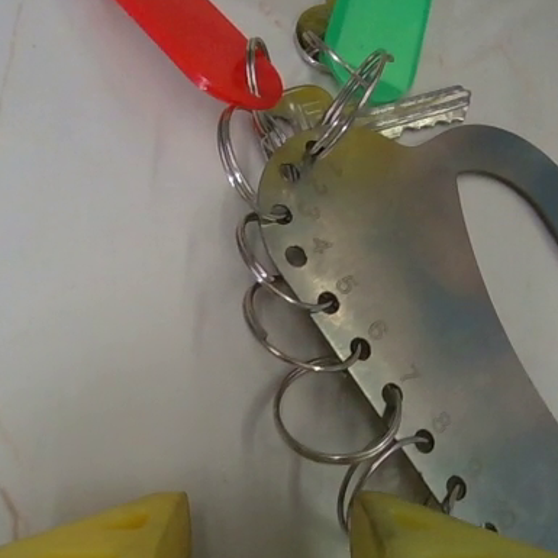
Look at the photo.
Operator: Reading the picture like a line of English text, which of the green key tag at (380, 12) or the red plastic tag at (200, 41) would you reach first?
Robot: the red plastic tag
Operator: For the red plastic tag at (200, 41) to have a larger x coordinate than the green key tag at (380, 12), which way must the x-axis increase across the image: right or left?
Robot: left
